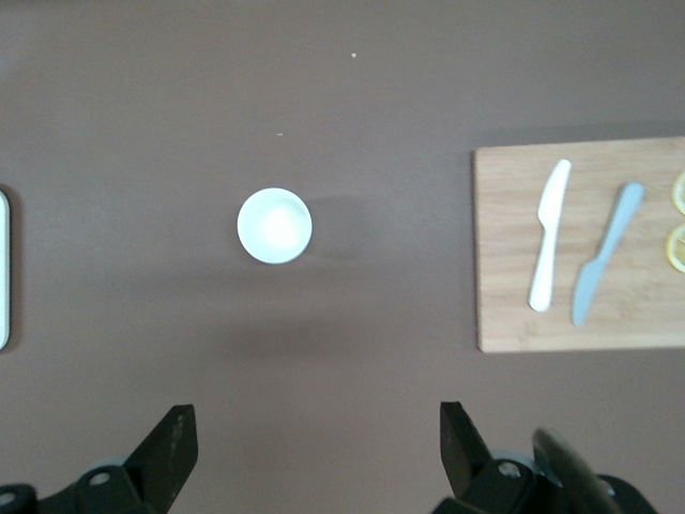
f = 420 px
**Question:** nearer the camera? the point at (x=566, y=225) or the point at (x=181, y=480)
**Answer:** The point at (x=181, y=480) sits closer.

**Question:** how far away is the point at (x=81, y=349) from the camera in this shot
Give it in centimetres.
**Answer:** Roughly 52.3 cm.

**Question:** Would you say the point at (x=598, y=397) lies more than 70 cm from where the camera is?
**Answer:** No.

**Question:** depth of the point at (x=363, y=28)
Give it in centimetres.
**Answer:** Looks like 48.2 cm.

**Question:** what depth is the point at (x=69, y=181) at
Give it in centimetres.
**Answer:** That's 51.2 cm.

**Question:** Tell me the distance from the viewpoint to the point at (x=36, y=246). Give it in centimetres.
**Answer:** Somewhere near 51.9 cm.

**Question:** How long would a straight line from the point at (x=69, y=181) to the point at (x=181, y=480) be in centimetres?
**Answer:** The distance is about 50.4 cm.

